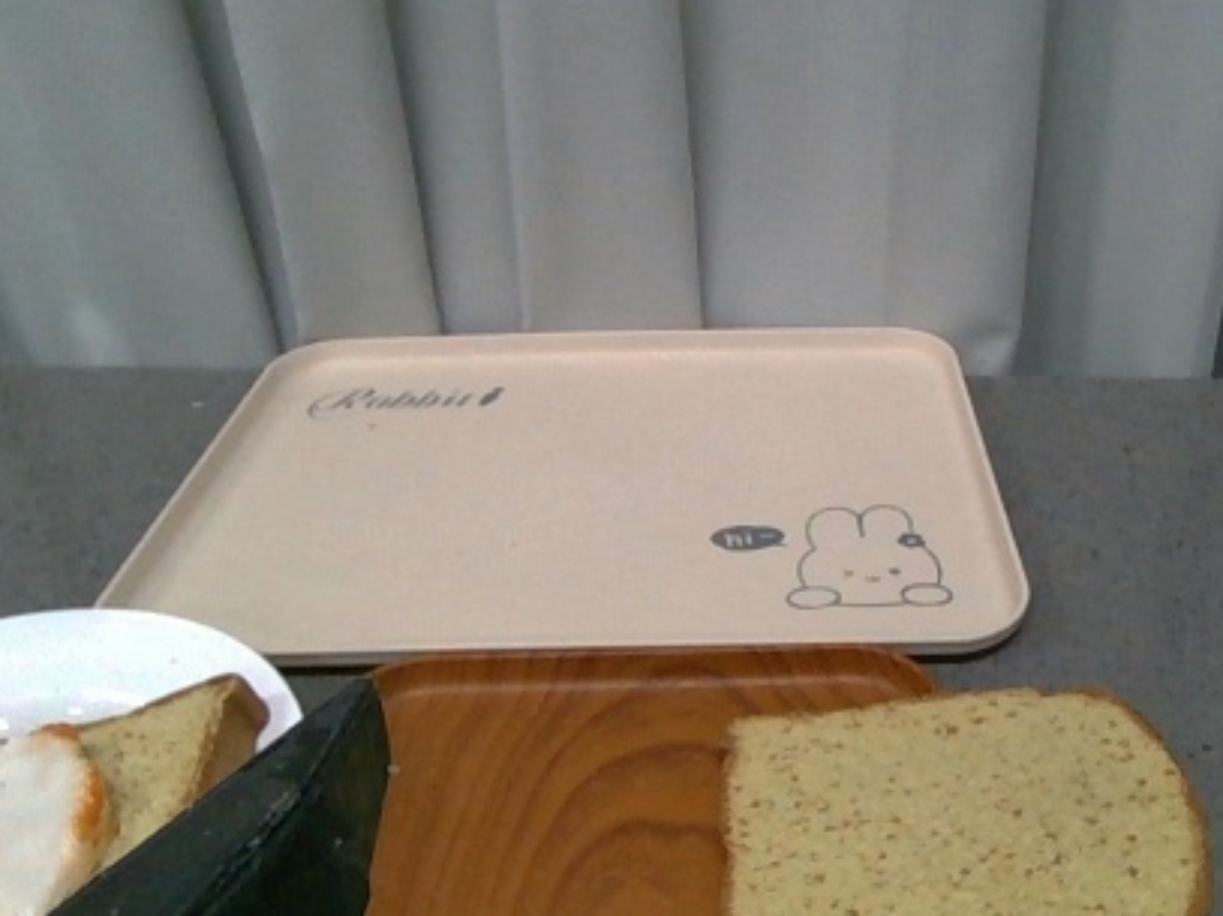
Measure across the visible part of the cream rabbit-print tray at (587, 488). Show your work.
True size ≈ 37.6 cm
Edges: (167, 505), (997, 488)
Size in the image = √((997 − 167)² + (505 − 488)²) = 830 px
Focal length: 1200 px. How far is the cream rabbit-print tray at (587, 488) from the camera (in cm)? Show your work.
Depth = focal length × true size ÷ size in the image = 1200 × 37.6 ÷ 830 = 54.4 cm
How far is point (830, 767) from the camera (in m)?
0.380
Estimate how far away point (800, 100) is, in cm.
59.8
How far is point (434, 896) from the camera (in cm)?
36.9
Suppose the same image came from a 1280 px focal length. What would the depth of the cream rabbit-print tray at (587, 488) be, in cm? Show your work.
Depth = focal length × true size ÷ size in the image = 1280 × 37.6 ÷ 830 = 58.0 cm
